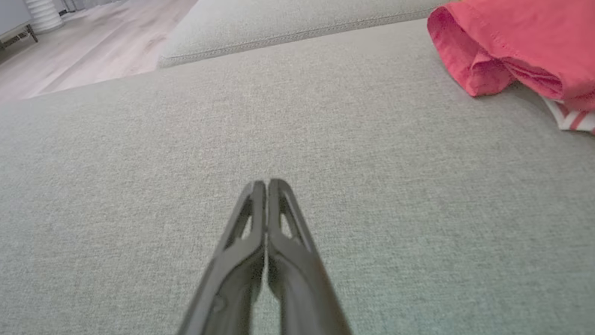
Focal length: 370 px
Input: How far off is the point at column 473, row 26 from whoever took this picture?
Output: 26.8 centimetres
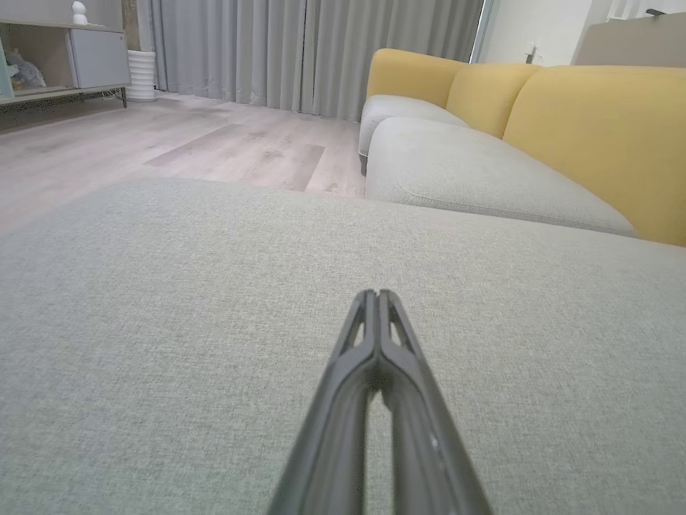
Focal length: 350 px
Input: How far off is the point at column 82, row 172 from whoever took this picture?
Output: 146.4 centimetres
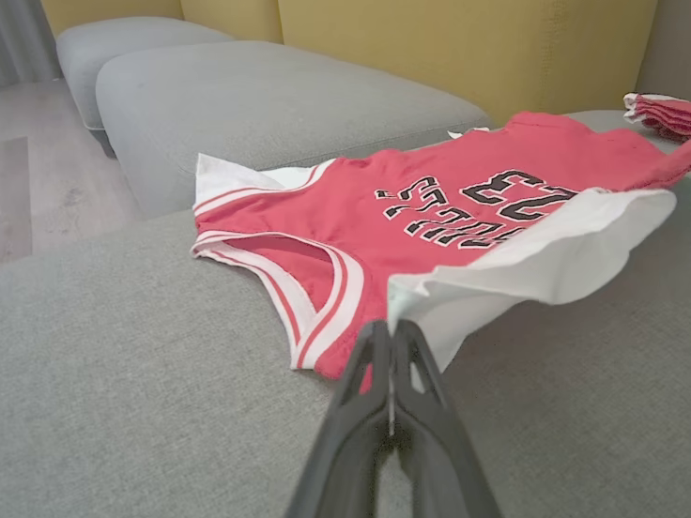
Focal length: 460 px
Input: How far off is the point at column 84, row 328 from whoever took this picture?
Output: 27.9 centimetres
